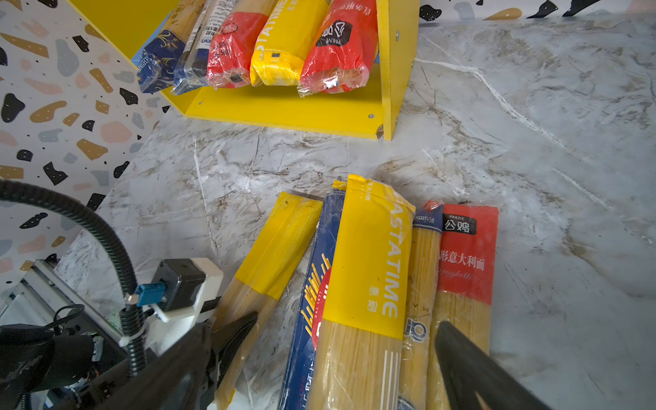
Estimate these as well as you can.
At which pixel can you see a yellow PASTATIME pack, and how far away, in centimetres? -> (x=369, y=265), 23 cm
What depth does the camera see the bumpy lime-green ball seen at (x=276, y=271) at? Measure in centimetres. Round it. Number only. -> not found
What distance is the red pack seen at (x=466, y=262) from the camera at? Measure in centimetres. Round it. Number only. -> 25
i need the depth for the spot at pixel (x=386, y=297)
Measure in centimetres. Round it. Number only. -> 22
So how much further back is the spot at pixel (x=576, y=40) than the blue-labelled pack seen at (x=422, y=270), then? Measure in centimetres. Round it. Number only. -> 12
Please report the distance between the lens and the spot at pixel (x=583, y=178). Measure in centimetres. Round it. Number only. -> 28
